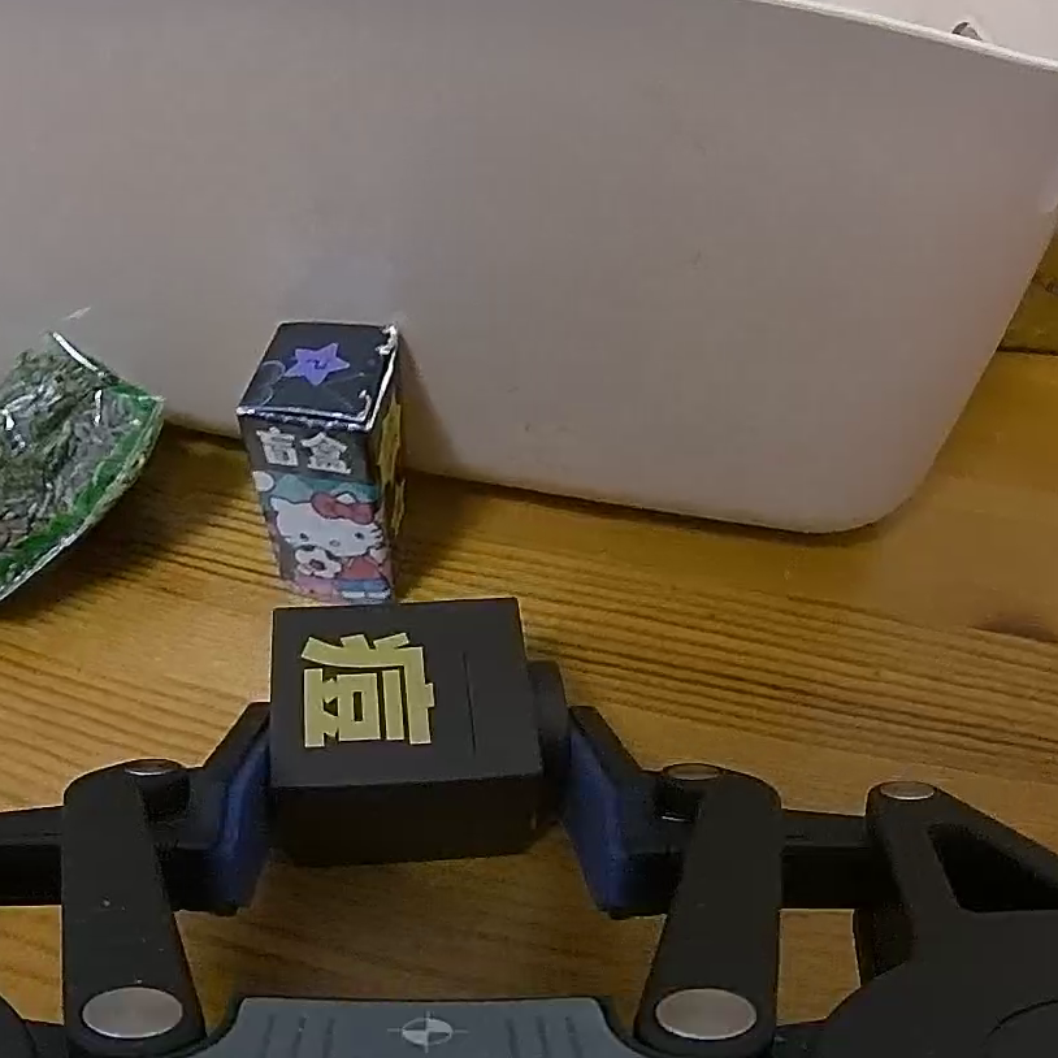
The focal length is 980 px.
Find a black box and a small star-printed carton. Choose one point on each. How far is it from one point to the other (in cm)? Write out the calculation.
Black box: at (402, 715), depth ≈ 12.6 cm
Small star-printed carton: at (321, 398), depth ≈ 15.7 cm
Gap in the image plane ≈ 4.7 cm
Depth gap = 15.7 - 12.6 = 3.1 cm
Distance = sqrt(gap in the image plane^2 + depth gap^2) = sqrt(4.7^2 + 3.1^2) = 5.6 cm
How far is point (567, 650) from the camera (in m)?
0.185
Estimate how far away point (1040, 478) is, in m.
0.217
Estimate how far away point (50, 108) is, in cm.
14.6
